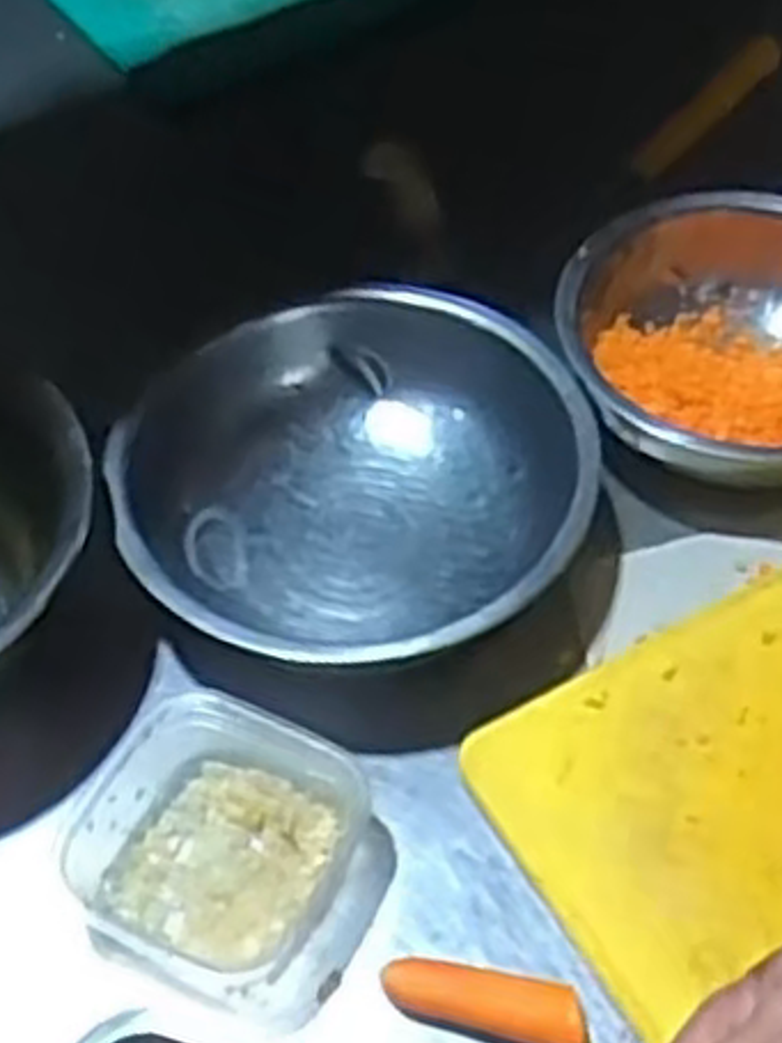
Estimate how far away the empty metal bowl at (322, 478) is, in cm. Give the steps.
Edge pixels: (102, 475), (603, 475)
Actual span ≈ 25.4 cm
Apparent span = 603 − 102 = 501 px
Focal length ≈ 1420 px
Distance from the camera = focal length × actual span / apparent span = 1420 × 25.4 / 501 = 72.0 cm
